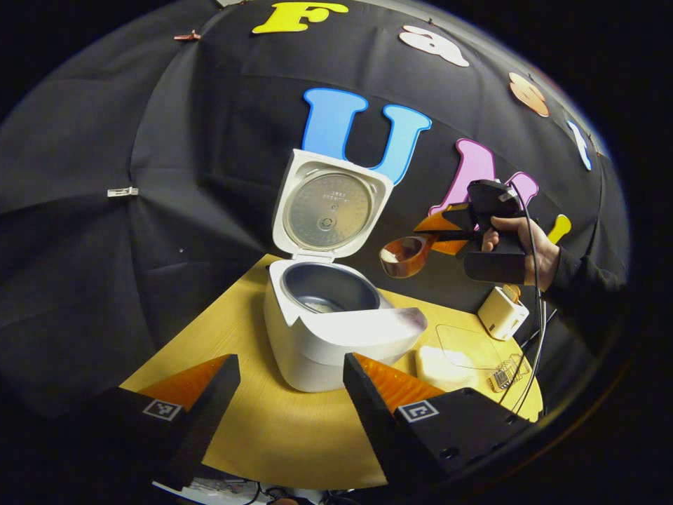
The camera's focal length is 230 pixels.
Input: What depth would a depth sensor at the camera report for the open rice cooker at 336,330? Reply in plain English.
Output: Around 25.8 centimeters.
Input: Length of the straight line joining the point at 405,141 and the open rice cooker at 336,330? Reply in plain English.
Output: Close to 53.2 centimeters.
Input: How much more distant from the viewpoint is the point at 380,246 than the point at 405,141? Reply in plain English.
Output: The point at 380,246 sits 18.4 centimeters further back.
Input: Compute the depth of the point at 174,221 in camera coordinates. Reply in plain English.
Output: That's 56.1 centimeters.
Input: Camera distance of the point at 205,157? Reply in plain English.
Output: Close to 53.9 centimeters.
